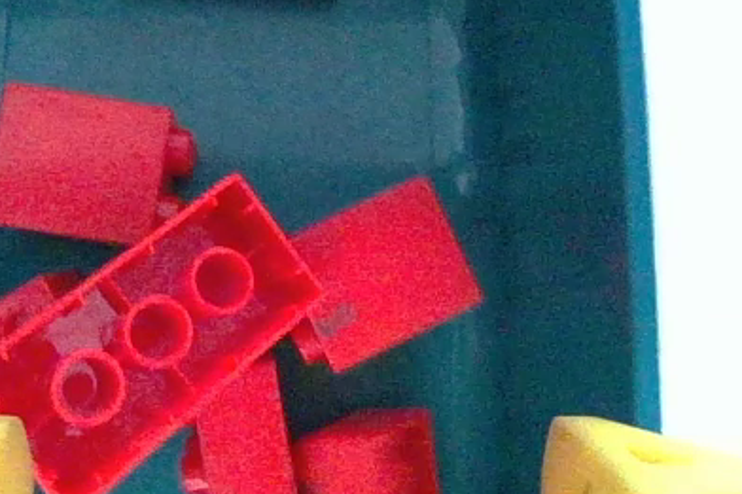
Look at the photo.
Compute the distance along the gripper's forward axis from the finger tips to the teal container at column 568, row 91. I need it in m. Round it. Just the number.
0.08
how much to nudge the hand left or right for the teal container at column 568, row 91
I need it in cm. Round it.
right 6
